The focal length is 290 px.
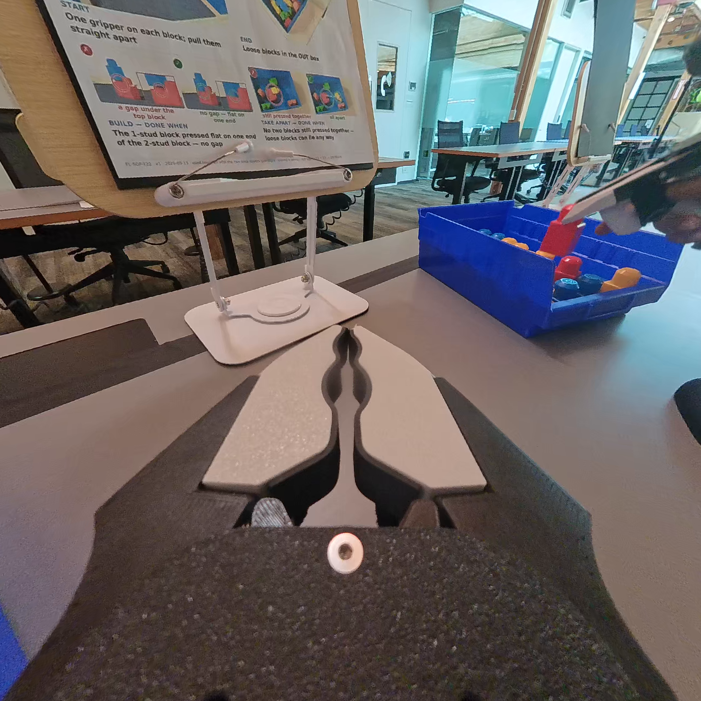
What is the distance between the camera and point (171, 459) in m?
0.068

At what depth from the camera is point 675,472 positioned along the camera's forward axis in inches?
8.90

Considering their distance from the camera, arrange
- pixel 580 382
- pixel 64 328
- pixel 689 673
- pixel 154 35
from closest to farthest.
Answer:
pixel 689 673, pixel 154 35, pixel 580 382, pixel 64 328

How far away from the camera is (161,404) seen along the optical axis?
281 millimetres

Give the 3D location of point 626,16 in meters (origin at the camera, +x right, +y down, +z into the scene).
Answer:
(0.755, -0.912, 0.804)

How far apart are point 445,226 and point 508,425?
0.323 m

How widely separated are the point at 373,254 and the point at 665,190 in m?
0.425

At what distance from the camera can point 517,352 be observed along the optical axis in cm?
34.9

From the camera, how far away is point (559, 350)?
13.90 inches

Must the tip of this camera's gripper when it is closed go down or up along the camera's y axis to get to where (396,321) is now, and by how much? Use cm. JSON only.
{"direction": "up", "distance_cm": 3.0}

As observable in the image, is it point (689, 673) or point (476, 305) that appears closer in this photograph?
point (689, 673)

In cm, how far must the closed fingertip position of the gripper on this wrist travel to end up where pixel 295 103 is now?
31.3

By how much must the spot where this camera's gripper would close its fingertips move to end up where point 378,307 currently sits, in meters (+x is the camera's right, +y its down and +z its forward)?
(0.042, -0.054, 0.292)

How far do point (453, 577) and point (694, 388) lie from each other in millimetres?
385

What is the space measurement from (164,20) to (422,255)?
426 mm

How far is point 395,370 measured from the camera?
0.099 metres

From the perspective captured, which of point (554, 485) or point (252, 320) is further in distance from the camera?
point (252, 320)

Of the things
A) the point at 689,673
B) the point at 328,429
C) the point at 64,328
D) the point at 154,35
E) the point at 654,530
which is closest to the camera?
the point at 328,429

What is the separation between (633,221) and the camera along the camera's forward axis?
0.320m

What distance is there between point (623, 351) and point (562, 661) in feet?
1.420

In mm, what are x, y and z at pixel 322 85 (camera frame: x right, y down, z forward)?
(-31, -297, 329)

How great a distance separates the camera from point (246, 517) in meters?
0.058

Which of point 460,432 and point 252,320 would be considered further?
point 252,320

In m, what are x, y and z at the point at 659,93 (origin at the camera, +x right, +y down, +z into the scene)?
(4.978, -4.137, 4.737)

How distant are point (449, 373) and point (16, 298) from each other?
1.965 meters

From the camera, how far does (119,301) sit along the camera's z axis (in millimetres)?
1945

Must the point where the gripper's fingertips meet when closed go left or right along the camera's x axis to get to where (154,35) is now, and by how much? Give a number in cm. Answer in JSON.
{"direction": "left", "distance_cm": 16.0}
